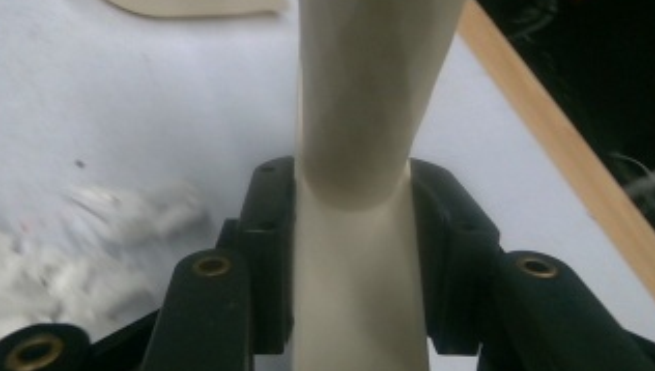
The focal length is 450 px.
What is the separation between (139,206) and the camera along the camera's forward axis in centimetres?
16.4

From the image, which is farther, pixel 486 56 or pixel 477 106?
pixel 486 56

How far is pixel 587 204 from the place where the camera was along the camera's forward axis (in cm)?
30.2

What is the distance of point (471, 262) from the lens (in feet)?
0.264

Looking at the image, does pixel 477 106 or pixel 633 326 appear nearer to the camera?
pixel 633 326

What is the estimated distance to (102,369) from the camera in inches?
2.47

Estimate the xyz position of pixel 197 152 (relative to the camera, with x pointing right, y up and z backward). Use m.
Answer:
(-0.054, 0.014, -0.187)

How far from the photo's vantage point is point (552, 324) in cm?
6.2

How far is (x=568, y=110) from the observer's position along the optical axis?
5.081ft

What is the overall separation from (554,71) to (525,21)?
20.1 centimetres

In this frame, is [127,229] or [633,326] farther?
[633,326]

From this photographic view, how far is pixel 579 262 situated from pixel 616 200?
10.6 centimetres

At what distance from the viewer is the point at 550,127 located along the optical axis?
0.346 m

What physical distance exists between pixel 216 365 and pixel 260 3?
8.46 inches

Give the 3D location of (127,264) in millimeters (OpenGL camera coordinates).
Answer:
(-69, -27, -152)

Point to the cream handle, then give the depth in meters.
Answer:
(361, 278), 0.089 meters

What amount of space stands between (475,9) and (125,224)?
0.371m

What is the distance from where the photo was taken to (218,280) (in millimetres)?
70
